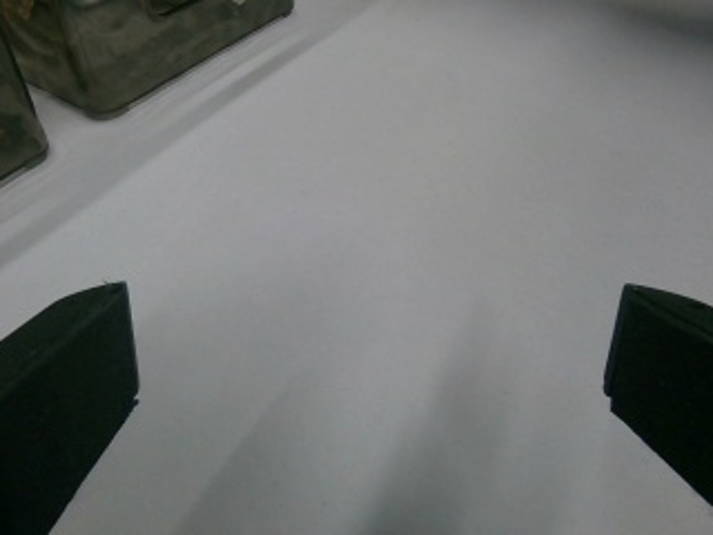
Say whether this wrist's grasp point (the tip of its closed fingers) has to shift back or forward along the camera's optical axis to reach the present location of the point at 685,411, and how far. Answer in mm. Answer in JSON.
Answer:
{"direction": "back", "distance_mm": 42}

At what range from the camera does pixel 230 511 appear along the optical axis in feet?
0.387

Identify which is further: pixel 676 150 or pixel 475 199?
pixel 676 150

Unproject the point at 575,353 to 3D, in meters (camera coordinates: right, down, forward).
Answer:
(0.072, 0.028, 0.163)

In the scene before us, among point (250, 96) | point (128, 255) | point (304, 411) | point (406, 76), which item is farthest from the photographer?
point (406, 76)

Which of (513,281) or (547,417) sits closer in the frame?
(547,417)

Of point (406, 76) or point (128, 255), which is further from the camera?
point (406, 76)

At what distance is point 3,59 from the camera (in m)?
0.151

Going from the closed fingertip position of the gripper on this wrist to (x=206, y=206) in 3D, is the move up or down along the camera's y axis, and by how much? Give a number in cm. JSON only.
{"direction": "up", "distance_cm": 3.1}

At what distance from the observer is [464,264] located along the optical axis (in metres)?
0.180

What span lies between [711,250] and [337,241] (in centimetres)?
15.4

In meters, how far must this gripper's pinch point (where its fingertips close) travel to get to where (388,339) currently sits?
0.045

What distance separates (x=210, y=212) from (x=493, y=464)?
0.126 meters

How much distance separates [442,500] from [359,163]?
134 mm

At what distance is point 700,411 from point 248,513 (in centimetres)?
9.8

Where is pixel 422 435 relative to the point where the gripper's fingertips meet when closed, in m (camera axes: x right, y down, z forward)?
(0.016, 0.040, 0.024)

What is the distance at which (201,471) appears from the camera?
0.123m

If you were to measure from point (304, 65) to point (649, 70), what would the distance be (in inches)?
8.15

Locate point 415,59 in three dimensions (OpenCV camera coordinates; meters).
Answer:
(0.032, -0.116, 0.270)

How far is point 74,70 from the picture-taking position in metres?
0.185

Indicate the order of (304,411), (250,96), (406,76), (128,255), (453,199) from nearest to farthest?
(304,411)
(128,255)
(453,199)
(250,96)
(406,76)

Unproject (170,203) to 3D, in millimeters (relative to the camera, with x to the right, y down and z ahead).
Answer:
(-70, -24, 178)

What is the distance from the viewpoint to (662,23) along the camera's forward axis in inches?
13.53

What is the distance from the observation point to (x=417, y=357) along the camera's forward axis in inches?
6.03

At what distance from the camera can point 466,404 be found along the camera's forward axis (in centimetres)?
14.6

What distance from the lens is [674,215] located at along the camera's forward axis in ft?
0.705

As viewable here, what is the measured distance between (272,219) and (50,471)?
0.128 metres
